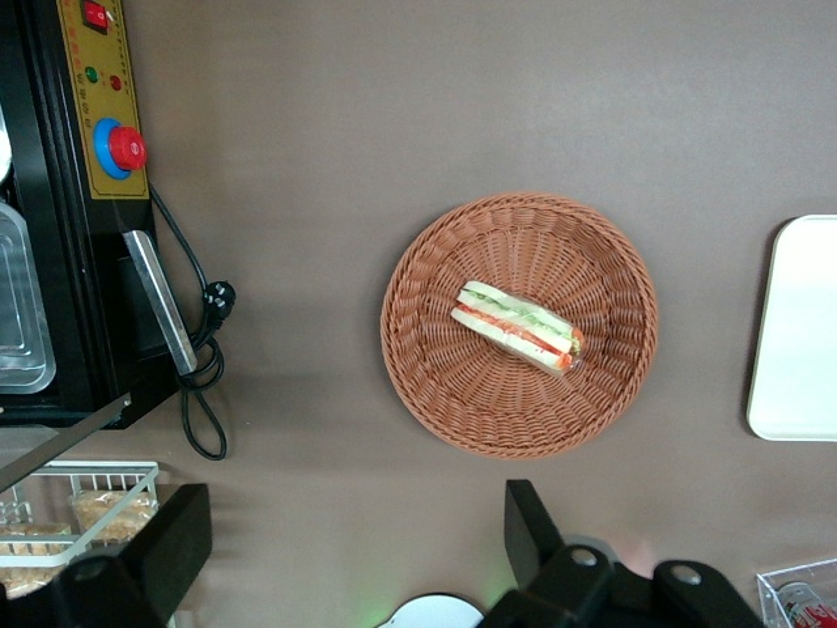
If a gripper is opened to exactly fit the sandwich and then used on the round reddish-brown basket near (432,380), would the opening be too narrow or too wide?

too narrow

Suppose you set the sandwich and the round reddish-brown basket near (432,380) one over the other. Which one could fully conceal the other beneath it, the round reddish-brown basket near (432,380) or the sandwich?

the round reddish-brown basket

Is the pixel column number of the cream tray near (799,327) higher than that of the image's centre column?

yes

